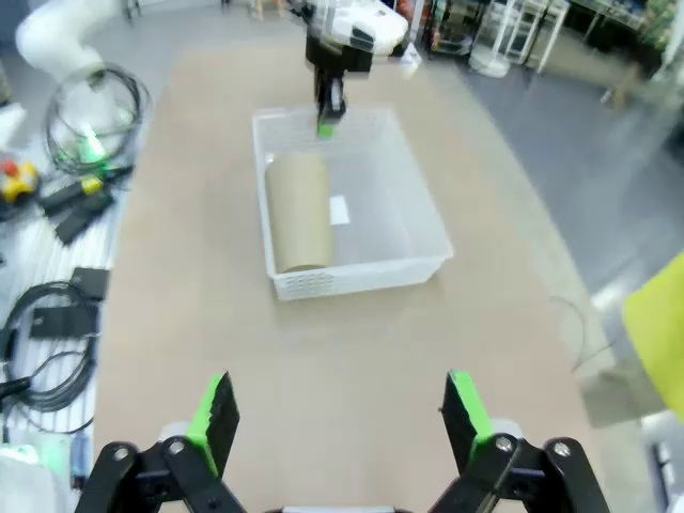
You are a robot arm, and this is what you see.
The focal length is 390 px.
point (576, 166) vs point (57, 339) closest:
point (57, 339)
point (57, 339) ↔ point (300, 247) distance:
0.5 m
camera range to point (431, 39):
2.5 m
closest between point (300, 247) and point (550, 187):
point (300, 247)
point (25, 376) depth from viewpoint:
0.5 m
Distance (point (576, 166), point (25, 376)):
2.7 m
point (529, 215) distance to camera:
1.8 m
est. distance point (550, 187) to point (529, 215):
0.3 m
